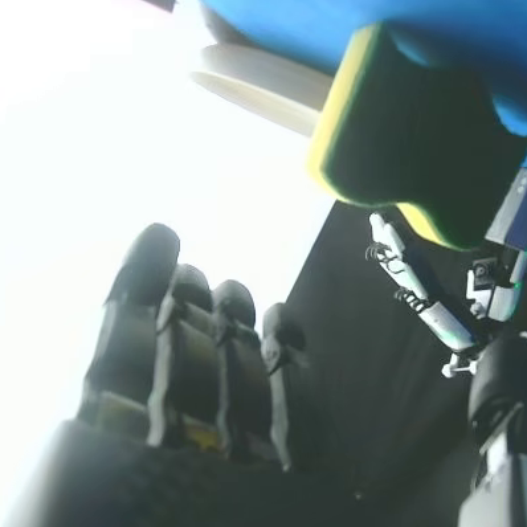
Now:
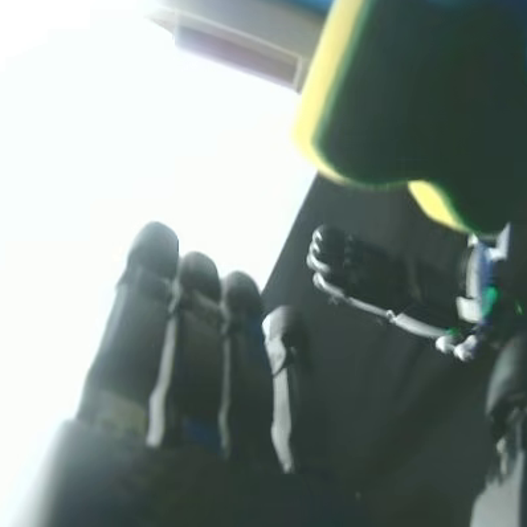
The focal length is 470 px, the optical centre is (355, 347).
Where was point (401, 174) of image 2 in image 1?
[391, 194]
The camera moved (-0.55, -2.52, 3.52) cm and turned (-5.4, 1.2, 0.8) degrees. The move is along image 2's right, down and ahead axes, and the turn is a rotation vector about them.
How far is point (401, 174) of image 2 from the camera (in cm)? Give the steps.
In image 1: (391, 194)
Lens distortion: small
Corrected for the turn = (391, 194) rotated by (5.4, -1.2, -0.8) degrees = (380, 143)
Disparity in y = 143 - 174 = -31 px
Pixels from centre = 143 - 347 = -204 px
Depth = (focal length * move down - pixels from centre * move ahead) / disparity = (470 * (-2.52) - (-204) * 3.52) / (-31) = (-1184.4 - (-718.08)) / (-31) = -466.32 / (-31) = 15.0 cm
